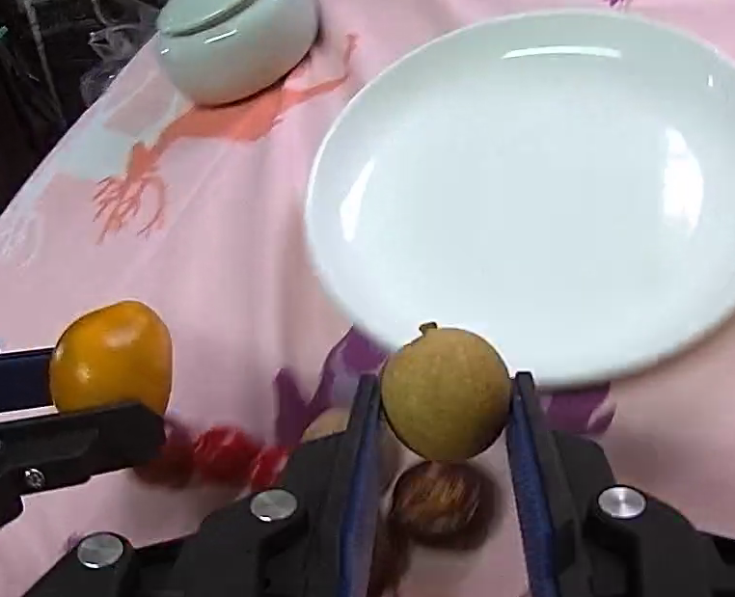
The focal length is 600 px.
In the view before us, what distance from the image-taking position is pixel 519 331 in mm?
267

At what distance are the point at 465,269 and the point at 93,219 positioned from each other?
0.31 meters

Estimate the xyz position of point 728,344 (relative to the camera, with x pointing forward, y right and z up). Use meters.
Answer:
(0.229, 0.159, -0.024)

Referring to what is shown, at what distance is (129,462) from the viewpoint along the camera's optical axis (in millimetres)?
146

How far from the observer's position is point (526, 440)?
98 mm

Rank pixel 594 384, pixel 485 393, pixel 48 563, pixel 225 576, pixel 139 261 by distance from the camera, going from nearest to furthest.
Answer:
pixel 225 576 < pixel 485 393 < pixel 594 384 < pixel 48 563 < pixel 139 261

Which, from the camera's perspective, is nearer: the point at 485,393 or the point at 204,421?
the point at 485,393

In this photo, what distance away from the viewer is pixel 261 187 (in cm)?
37.8

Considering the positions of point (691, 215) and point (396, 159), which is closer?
point (691, 215)

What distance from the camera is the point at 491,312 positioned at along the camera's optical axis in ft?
0.91

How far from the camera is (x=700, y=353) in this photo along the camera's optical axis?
232mm

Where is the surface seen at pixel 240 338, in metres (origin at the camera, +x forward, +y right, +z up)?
(0.326, -0.071, -0.023)

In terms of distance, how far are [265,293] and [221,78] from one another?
20.5 cm

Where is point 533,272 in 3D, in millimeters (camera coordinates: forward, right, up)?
(281, 81, 12)

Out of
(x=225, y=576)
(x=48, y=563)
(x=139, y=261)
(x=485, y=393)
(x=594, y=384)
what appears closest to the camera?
(x=225, y=576)

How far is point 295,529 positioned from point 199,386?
25.5cm

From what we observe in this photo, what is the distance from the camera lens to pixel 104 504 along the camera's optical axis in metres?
0.30

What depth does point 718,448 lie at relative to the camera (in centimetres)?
21.0

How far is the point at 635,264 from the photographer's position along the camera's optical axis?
0.26 metres

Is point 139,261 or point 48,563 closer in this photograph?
point 48,563

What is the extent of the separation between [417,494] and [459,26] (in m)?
0.33

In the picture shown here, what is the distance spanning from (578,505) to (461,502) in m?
0.15

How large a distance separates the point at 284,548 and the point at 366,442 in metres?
0.03
